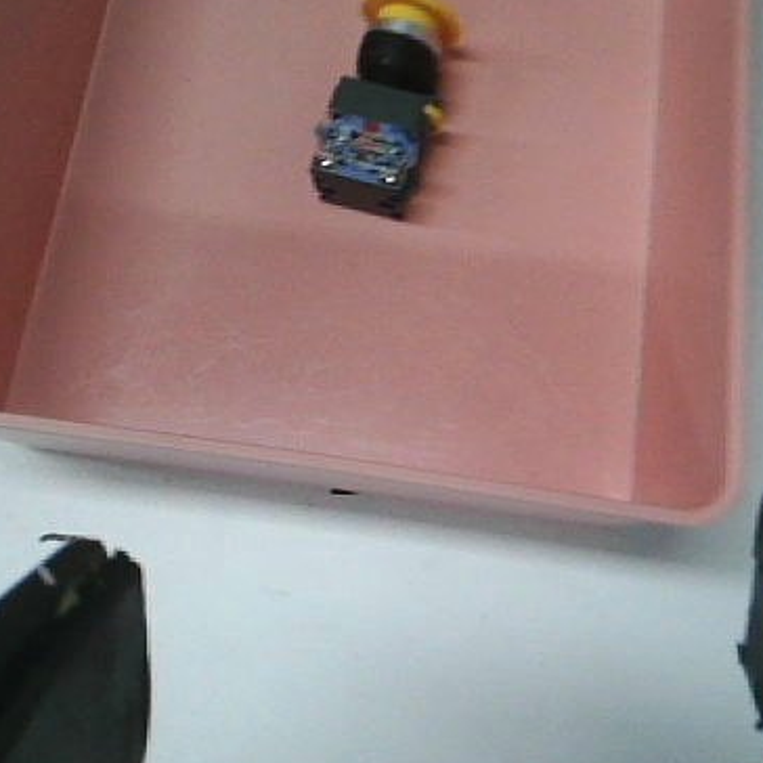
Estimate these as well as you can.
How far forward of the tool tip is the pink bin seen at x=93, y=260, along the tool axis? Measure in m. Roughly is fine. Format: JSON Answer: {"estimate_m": 0.26}
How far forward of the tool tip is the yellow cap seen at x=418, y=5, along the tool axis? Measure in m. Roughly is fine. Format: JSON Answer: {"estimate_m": 0.29}
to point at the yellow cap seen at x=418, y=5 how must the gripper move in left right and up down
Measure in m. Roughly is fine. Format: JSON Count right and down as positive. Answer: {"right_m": -0.01, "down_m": -0.05}
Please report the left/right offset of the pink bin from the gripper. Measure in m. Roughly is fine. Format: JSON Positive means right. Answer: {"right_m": -0.12}
